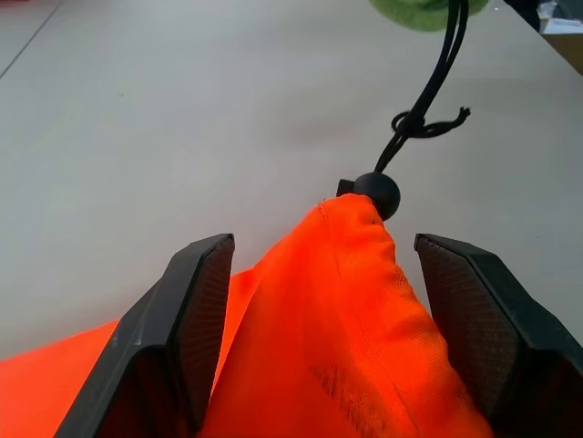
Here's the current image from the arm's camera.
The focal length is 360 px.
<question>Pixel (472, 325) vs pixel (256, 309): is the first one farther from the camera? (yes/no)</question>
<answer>No.</answer>
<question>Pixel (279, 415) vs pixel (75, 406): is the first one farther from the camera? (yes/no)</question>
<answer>Yes.</answer>
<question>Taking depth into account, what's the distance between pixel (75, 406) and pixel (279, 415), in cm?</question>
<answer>4.1</answer>
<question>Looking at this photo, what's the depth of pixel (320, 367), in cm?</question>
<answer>8.4</answer>
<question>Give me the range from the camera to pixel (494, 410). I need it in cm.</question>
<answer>6.6</answer>
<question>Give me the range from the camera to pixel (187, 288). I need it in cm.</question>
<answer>7.0</answer>
